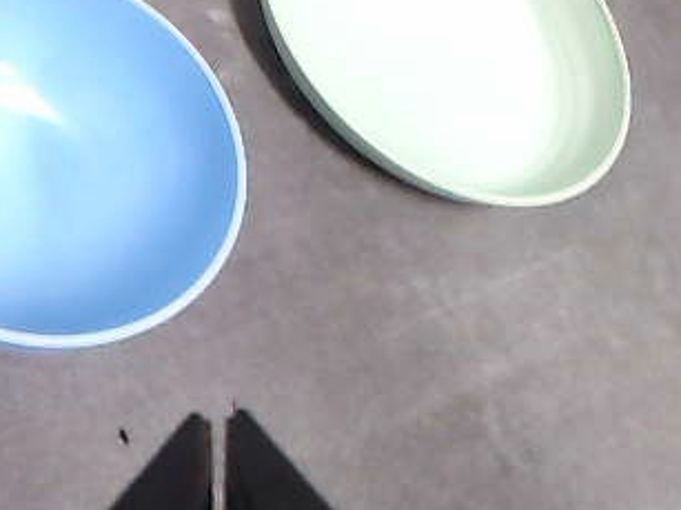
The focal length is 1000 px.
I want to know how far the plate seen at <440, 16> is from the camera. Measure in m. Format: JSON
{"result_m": 0.497}

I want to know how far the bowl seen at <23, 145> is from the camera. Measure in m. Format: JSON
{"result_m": 0.347}

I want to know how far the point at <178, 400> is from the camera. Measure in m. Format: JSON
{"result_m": 0.350}

